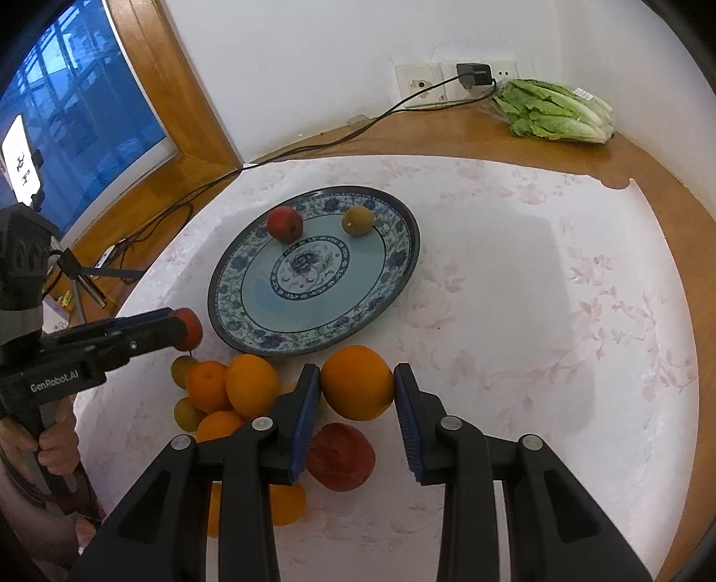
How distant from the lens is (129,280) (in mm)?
346

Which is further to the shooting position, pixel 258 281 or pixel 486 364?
pixel 258 281

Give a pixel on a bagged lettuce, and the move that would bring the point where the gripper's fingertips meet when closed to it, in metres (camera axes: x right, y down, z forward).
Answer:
[555,112], offset (0.282, -0.306, 0.118)

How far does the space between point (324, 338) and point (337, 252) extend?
0.081 meters

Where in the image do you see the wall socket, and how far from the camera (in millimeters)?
(421, 83), 383 millimeters

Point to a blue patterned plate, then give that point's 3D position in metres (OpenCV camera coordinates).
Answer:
(394, 278), at (0.024, -0.015, 0.179)

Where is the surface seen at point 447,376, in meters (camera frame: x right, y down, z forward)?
(0.049, 0.042, 0.143)

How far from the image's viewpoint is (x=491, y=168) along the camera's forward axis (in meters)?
0.248

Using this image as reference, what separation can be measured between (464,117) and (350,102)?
206 mm

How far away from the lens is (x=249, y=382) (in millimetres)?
139

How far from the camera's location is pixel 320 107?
411 mm

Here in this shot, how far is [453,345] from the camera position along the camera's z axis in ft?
0.502

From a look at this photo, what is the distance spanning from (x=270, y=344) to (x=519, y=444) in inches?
6.00

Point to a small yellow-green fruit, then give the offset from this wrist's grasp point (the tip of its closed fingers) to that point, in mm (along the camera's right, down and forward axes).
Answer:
(357, 220), offset (-2, -99, 78)

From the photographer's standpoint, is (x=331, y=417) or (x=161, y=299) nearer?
(x=331, y=417)

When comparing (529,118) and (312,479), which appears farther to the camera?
(529,118)

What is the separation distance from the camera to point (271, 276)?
221mm

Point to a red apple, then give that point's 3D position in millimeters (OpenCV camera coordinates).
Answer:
(285, 224), at (-61, -64, 222)

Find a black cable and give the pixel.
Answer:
[315, 147]

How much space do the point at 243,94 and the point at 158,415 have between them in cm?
49.9

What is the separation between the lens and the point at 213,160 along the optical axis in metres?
0.428

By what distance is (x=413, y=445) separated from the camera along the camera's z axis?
7.7 centimetres

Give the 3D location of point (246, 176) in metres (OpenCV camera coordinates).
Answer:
(-0.185, -0.206, 0.397)
